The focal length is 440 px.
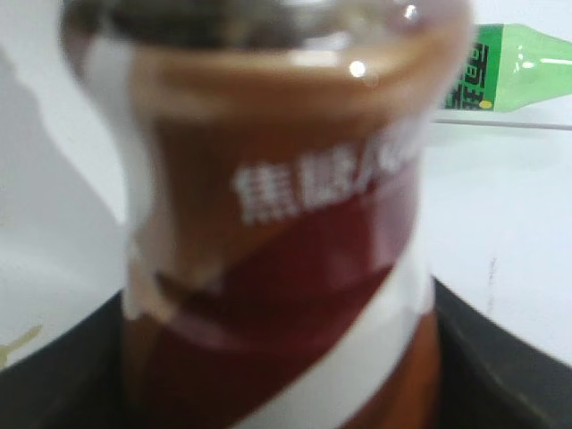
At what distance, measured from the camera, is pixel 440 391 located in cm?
8.4

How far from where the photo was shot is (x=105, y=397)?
7.4cm

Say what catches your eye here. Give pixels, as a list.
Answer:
- bottle (276, 232)

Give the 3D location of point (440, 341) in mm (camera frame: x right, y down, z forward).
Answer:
(29, 27, 83)

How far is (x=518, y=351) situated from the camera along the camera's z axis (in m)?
0.074

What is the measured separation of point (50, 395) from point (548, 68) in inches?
9.21

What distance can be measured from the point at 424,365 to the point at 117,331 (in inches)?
2.45

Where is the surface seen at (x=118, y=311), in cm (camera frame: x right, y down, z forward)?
(-3.5, 2.3, 9.1)

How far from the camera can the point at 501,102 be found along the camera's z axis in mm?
219

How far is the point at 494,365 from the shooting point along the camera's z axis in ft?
0.228

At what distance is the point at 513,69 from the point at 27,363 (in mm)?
225

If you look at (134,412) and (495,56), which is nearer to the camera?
(134,412)

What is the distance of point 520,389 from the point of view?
0.204ft

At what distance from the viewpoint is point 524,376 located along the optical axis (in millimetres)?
66

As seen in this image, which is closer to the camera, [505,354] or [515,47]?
[505,354]

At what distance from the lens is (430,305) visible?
0.306 ft

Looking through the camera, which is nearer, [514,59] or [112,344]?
[112,344]
